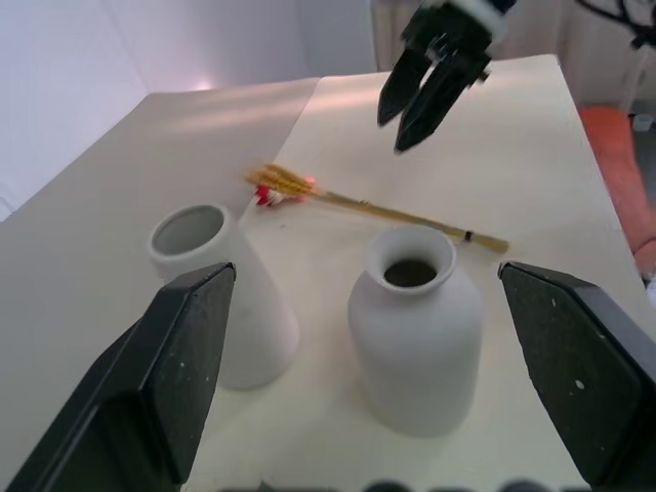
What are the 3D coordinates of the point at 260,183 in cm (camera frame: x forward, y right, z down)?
(46.3, -7.6, -7.4)

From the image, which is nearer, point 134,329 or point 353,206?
point 134,329

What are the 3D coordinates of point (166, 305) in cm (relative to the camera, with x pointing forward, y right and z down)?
(7.3, -2.9, 1.0)

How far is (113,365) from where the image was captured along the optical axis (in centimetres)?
6.1

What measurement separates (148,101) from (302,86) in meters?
0.352

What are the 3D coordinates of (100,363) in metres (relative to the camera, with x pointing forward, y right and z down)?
(0.062, -0.035, 0.018)

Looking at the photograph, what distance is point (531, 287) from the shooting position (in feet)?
0.290

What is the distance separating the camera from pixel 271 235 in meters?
0.448

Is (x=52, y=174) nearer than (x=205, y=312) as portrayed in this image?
No

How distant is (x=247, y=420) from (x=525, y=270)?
263 millimetres

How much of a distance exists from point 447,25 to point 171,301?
310 millimetres

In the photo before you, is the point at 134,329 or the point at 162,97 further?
the point at 162,97

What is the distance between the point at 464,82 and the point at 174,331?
11.66 inches

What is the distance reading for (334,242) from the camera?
16.44 inches

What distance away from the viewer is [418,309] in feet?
0.658

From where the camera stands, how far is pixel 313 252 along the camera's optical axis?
413mm

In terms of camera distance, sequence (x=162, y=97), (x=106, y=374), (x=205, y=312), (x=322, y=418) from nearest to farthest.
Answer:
1. (x=106, y=374)
2. (x=205, y=312)
3. (x=322, y=418)
4. (x=162, y=97)

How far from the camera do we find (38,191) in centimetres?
64.9

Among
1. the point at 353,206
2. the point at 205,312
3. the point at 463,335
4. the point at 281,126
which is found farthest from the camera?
the point at 281,126

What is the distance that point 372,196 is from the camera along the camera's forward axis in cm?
45.8

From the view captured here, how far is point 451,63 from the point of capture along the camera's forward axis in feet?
0.956

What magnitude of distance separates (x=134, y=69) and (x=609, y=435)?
0.983 m
